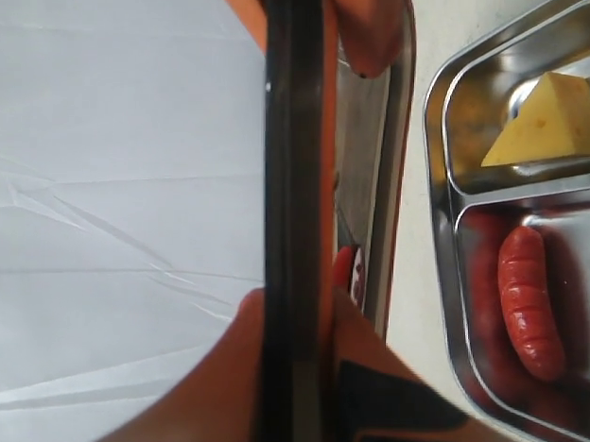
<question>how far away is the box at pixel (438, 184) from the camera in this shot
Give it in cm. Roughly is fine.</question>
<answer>32 cm</answer>
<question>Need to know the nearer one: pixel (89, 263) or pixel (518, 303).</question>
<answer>pixel (518, 303)</answer>
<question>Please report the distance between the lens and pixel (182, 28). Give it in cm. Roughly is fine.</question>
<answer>75 cm</answer>
